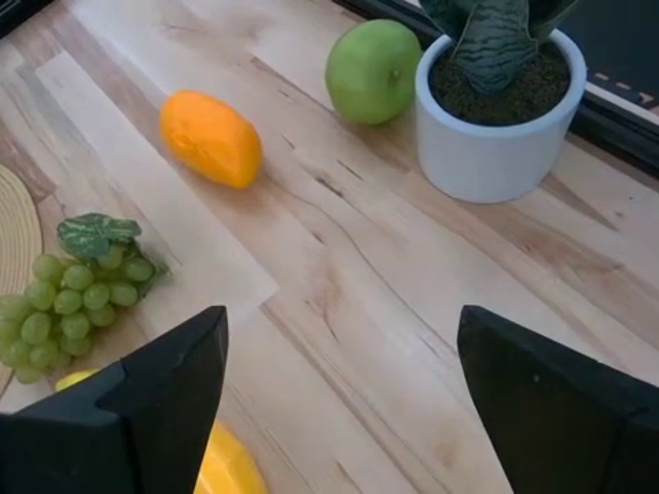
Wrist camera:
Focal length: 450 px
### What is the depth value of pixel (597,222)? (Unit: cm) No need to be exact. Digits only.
29

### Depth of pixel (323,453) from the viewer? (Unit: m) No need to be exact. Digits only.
0.26

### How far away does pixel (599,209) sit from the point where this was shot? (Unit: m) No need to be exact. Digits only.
0.30

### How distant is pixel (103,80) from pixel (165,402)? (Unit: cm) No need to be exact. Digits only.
49

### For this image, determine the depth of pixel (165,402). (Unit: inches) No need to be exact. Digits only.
3

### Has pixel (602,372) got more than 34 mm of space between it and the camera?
yes

